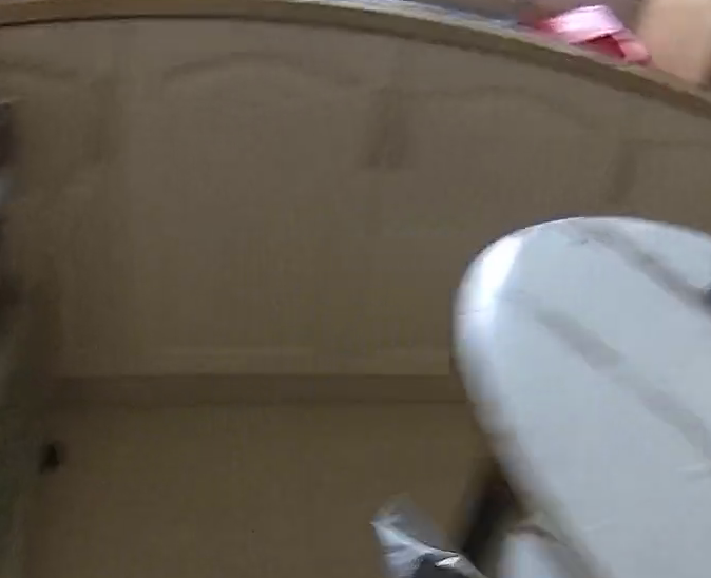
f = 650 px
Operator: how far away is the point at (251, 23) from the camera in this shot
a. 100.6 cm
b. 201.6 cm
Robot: a
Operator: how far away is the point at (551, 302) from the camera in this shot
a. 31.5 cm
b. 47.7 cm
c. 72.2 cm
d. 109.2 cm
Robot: b
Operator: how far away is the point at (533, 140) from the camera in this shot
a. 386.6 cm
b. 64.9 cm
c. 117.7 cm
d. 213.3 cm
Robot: c
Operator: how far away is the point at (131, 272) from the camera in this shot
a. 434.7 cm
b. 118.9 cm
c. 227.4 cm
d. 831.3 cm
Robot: b
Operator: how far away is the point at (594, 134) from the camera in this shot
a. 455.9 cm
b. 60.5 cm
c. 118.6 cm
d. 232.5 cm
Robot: c
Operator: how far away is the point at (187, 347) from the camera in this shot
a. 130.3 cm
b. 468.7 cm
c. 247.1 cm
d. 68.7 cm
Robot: a
